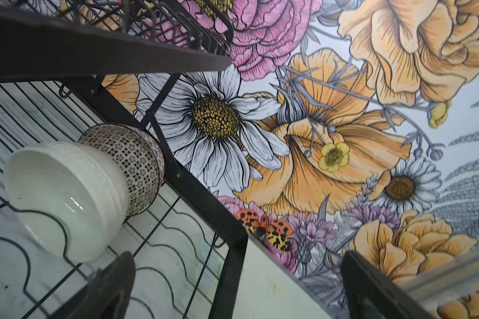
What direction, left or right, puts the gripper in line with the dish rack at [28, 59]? I'm going with left.
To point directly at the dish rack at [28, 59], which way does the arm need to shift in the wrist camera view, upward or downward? It has to go up to point at the dish rack at [28, 59].
